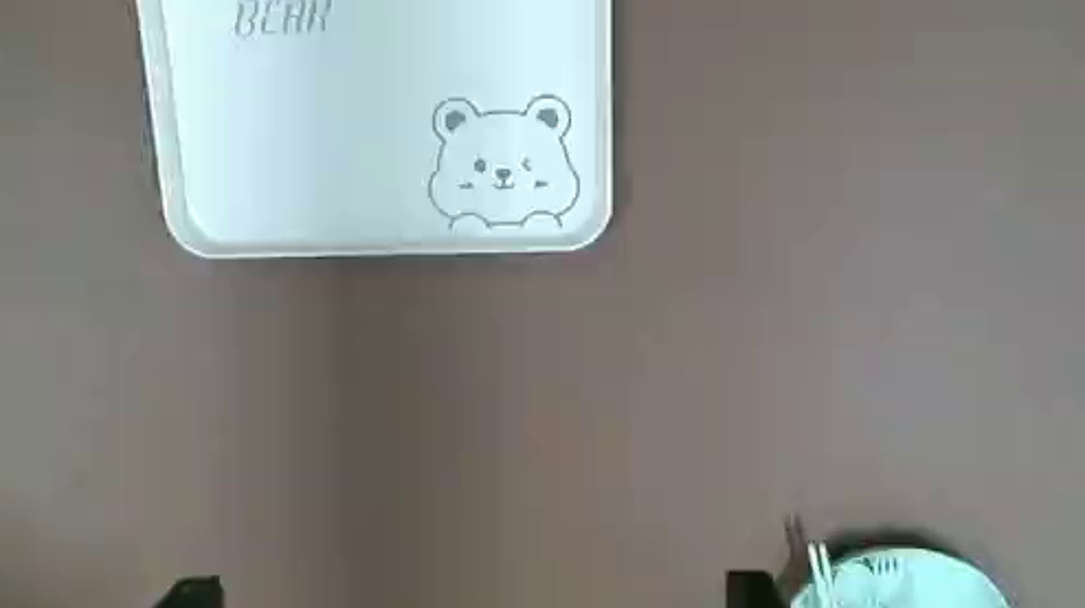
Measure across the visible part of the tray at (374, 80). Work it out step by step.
True span ≈ 31.1 cm
Edges: (149, 91), (612, 77)
Span in pixels = √((612 − 149)² + (91 − 77)²) = 463 px
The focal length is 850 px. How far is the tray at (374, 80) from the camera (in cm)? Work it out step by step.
Depth = focal length × true span ÷ span in pixels = 850 × 31.1 ÷ 463 = 57.1 cm
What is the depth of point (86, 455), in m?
0.639
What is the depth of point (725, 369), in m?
0.609
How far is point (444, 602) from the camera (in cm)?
66.3
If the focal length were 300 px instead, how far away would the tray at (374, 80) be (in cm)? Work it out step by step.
Depth = focal length × true span ÷ span in pixels = 300 × 31.1 ÷ 463 = 20.2 cm
